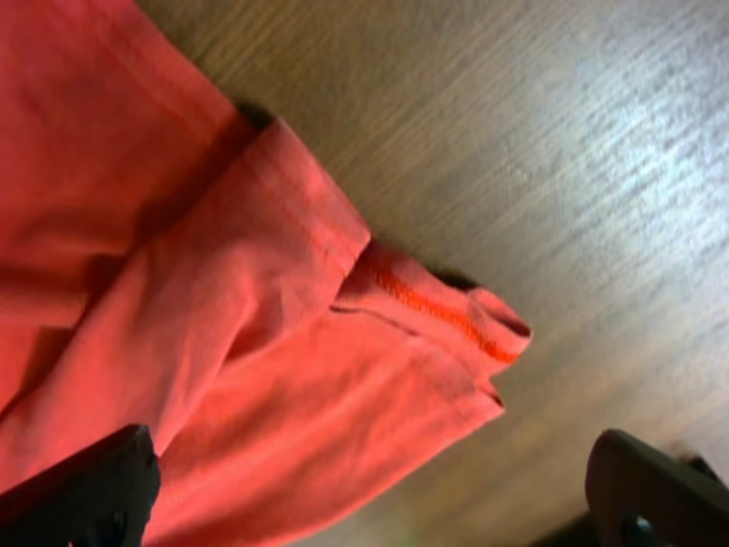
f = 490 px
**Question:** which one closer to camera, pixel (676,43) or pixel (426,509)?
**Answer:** Pixel (676,43) is closer to the camera.

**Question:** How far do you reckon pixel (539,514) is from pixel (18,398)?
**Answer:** My estimate is 10.2 inches.

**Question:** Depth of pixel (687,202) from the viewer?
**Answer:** Roughly 7.1 inches.

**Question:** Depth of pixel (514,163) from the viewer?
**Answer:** Estimated at 6.5 inches.

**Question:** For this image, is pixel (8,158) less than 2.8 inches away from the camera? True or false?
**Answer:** false

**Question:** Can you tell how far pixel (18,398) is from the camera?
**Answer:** It's 7.7 inches away.

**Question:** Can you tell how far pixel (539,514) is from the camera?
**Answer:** 10.6 inches or so.

